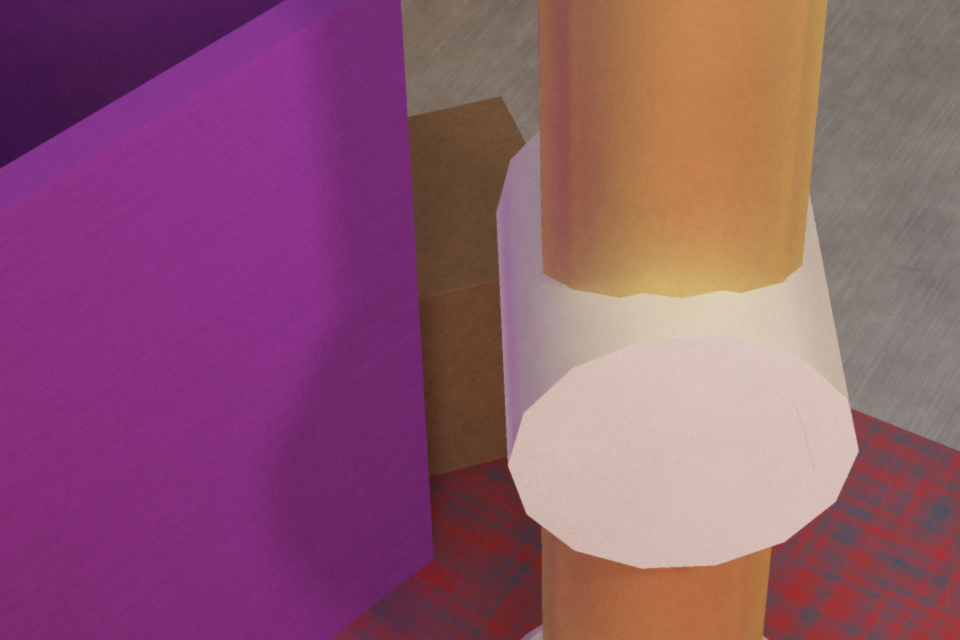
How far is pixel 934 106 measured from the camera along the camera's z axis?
6.596 feet

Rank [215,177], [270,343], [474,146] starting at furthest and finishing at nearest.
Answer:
[474,146] → [270,343] → [215,177]

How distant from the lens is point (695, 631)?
547 millimetres

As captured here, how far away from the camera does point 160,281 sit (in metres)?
0.548

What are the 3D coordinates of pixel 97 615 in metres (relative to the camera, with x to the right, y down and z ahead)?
(-0.098, 0.076, 0.597)

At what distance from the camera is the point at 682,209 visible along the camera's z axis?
1.482ft

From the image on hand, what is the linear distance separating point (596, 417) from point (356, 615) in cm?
23.6

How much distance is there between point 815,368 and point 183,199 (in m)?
0.158

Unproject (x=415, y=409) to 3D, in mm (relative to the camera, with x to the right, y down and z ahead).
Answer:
(-18, 25, 660)

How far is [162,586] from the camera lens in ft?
2.008

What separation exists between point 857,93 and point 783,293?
1.582 m

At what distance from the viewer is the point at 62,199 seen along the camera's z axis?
510 mm

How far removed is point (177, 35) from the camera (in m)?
0.629

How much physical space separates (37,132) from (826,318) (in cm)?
32.7

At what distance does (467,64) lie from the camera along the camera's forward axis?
2.067m

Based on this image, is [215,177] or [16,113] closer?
[215,177]

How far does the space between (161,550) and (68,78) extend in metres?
0.164

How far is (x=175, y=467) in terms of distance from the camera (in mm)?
590

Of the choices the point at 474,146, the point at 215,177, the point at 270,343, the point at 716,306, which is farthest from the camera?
the point at 474,146

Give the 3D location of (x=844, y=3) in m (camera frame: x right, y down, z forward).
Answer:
(0.332, -0.288, 2.117)

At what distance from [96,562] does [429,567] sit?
0.483 feet

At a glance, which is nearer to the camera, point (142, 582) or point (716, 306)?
point (716, 306)
